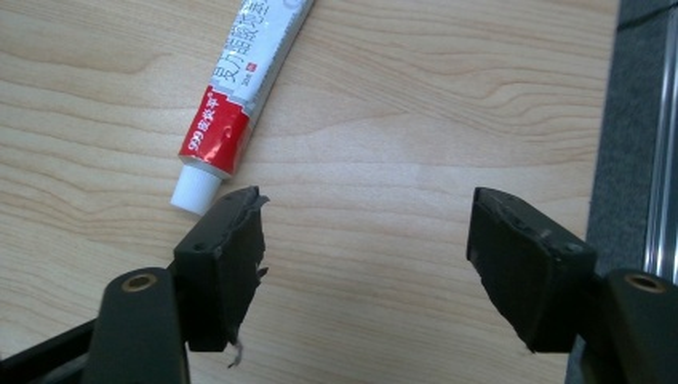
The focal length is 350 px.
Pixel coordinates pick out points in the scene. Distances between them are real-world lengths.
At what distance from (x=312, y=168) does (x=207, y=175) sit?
0.042m

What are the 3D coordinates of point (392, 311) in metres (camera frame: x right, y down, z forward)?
(0.022, 0.049, 0.141)

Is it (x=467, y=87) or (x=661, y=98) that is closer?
(x=467, y=87)

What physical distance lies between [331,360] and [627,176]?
39.98 inches

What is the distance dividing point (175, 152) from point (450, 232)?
121mm

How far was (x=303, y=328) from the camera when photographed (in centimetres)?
13.9

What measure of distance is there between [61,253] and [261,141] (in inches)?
3.61

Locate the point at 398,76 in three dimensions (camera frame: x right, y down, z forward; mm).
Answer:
(27, -52, 155)

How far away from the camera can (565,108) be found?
15.7 cm

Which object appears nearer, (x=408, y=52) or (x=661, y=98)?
(x=408, y=52)

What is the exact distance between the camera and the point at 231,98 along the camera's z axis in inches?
5.18

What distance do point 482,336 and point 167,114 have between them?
0.162 metres

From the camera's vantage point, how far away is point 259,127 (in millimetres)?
149

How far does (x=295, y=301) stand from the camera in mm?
140

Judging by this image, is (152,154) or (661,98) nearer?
(152,154)

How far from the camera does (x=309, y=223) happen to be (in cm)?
14.5

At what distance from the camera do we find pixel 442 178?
15.0 cm

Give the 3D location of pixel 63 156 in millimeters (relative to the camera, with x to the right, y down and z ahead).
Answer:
(-115, -15, 144)

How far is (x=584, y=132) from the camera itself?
156mm

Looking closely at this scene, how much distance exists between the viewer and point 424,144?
0.497 feet

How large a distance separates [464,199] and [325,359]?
0.287 ft
